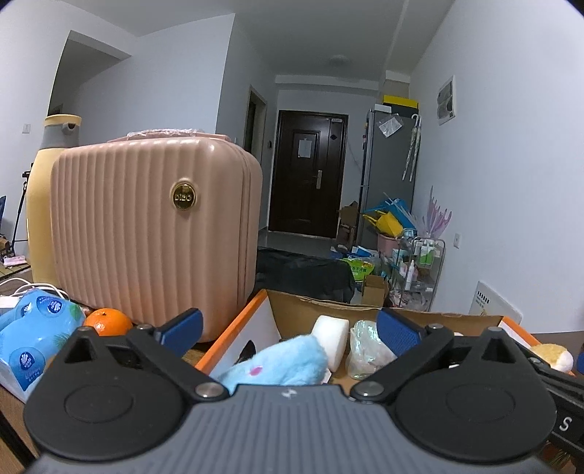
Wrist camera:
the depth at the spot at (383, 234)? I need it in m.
2.44 metres
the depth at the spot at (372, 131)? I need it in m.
2.55 metres
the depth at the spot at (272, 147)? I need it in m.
4.35 metres
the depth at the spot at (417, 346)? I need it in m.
0.08 metres
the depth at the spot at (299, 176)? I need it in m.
4.50 metres
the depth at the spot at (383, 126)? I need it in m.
2.51 metres
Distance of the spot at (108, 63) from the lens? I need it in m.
2.33 metres
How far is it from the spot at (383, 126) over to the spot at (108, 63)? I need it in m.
3.46 metres
